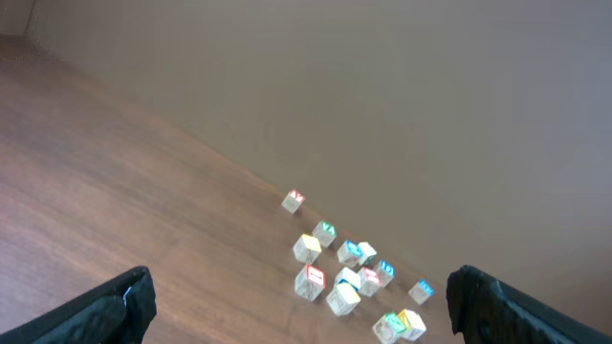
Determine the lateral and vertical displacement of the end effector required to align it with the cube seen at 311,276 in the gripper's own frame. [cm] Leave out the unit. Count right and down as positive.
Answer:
[0.5, 23.7]
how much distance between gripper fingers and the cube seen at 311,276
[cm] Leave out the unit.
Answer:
33.9
